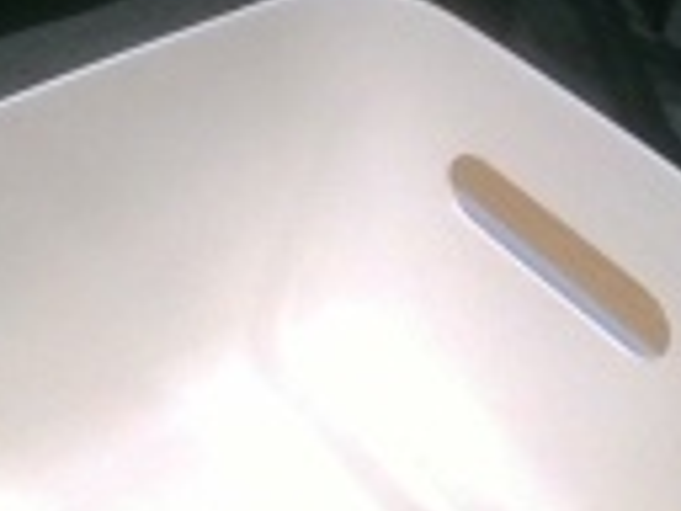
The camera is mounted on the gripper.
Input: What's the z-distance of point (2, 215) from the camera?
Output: 30.5 centimetres.
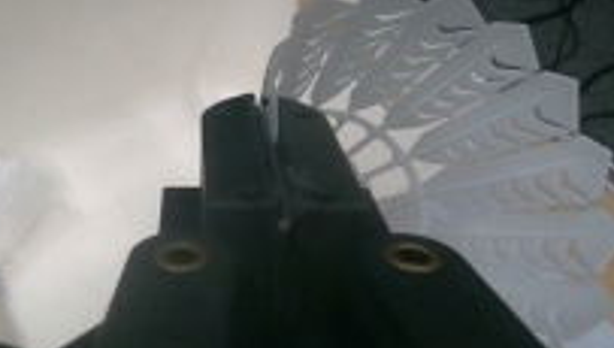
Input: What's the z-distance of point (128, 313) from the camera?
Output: 6.5 centimetres.
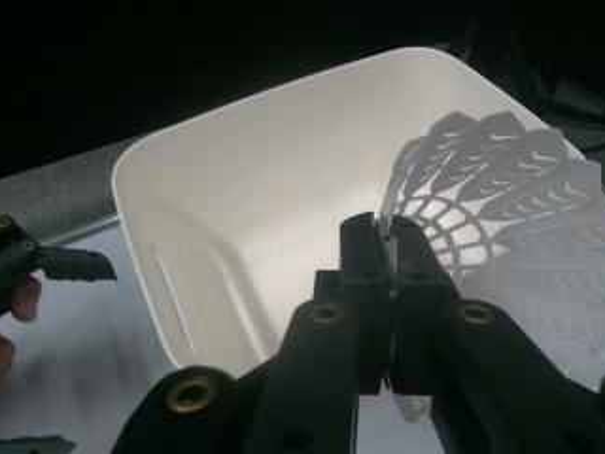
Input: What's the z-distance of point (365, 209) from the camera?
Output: 40.5 centimetres.
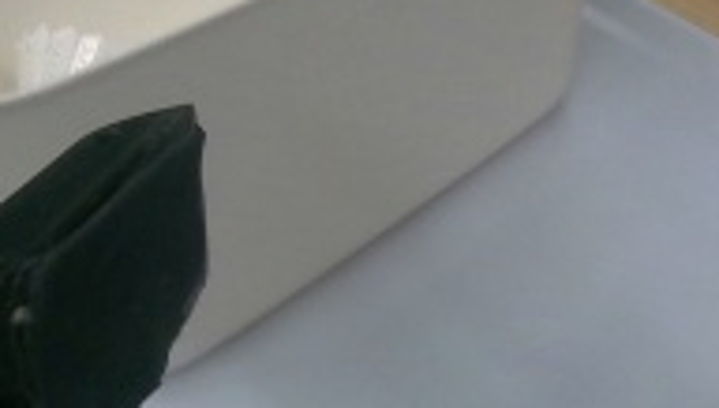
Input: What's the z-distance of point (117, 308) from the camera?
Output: 7.8 centimetres.
